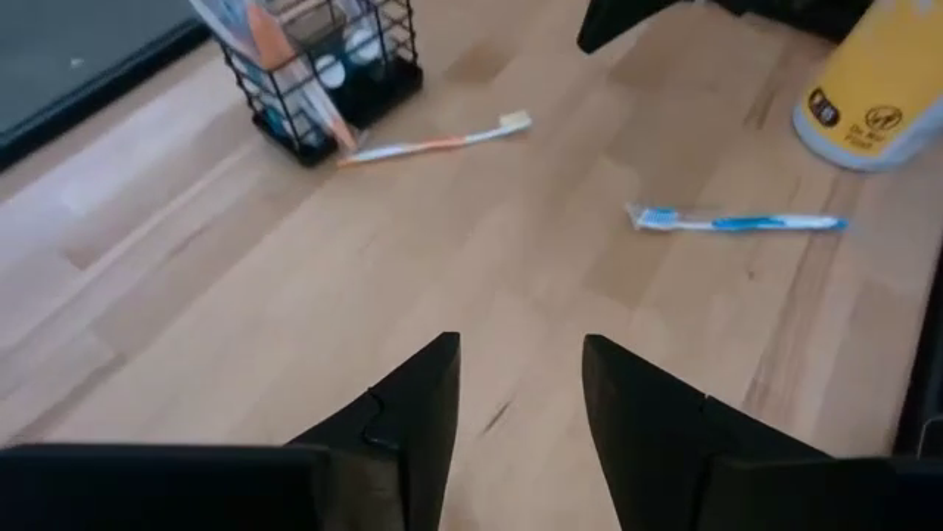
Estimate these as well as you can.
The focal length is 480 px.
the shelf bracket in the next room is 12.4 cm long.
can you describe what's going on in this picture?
a black gripper is reaching over a light wooden tabletop with a couple of toothbrushes lying on it. there's a black wire basket holding some things toward the top left and part of a yellow container at the top right. the gripper's jaws are open with nothing between them but the table.
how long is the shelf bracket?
12.4 cm
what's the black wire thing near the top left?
a wire mesh basket
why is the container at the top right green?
it's not green, it's mostly yellow with a white base.
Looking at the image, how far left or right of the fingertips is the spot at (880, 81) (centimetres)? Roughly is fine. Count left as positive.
-31
